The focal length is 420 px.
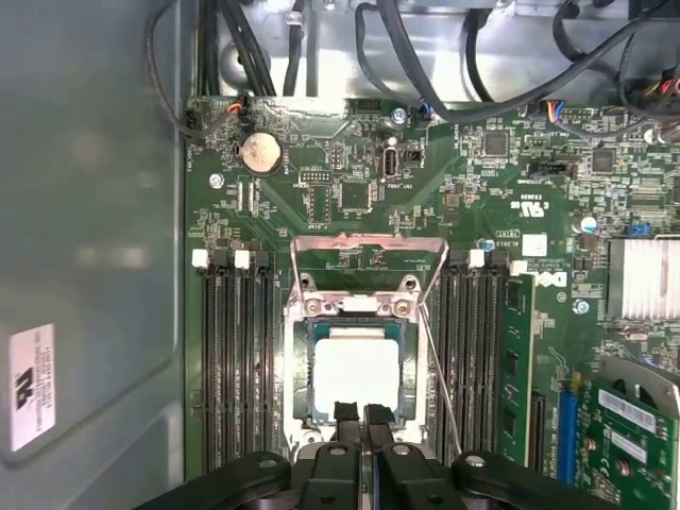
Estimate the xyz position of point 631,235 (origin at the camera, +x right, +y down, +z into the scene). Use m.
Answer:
(0.158, -0.013, 0.224)

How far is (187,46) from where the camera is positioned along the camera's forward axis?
0.221 metres

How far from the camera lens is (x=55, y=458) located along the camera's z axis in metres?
0.123

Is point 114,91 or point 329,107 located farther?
point 329,107

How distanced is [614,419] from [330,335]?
0.137 meters

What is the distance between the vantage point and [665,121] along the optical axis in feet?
0.734

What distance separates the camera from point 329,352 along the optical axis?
0.218m

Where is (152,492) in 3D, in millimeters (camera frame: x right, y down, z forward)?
(-90, 111, 199)

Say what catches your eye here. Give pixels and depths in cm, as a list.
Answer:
- cpu [358, 367]: 21.9 cm
- motherboard [320, 191]: 22.2 cm

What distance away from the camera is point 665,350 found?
0.751 ft

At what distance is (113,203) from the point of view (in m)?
0.153

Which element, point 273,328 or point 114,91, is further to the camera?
point 273,328

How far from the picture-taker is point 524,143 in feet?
0.734

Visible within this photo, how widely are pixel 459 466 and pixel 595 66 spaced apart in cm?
21.7

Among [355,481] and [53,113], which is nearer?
[355,481]

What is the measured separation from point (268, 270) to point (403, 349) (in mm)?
83

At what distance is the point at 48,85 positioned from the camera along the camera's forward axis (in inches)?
4.47

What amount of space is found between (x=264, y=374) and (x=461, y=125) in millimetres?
169
